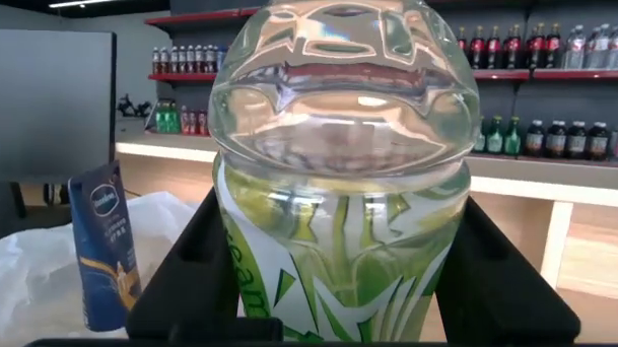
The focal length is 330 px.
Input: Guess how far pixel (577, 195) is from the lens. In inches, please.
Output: around 13.8 in
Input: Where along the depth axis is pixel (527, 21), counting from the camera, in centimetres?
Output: around 148.6 cm
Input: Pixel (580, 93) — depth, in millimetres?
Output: around 1480 mm
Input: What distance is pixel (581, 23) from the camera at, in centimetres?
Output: around 140.2 cm
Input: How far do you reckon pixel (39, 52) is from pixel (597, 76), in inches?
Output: around 72.4 in
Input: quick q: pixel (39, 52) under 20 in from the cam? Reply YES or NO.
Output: NO
